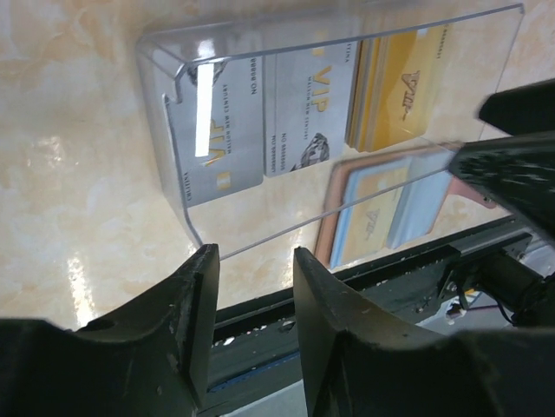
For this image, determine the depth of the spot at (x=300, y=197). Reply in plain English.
Along the camera's viewing axis, the spot at (x=300, y=197) is 28.3 centimetres out.
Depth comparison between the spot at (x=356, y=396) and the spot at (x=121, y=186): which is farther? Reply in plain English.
Between the spot at (x=121, y=186) and the spot at (x=356, y=396), the one that lies farther from the camera is the spot at (x=121, y=186).
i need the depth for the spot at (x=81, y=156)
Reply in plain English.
The spot at (x=81, y=156) appears at a camera distance of 18.1 centimetres.
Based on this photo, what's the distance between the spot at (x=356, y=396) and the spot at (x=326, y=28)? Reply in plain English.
The spot at (x=326, y=28) lies at a distance from the spot at (x=356, y=396) of about 20.4 centimetres.
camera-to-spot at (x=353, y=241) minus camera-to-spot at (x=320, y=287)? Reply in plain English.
Subtracting the depth of the spot at (x=320, y=287) from that of the spot at (x=353, y=241) gives 23.5 centimetres.
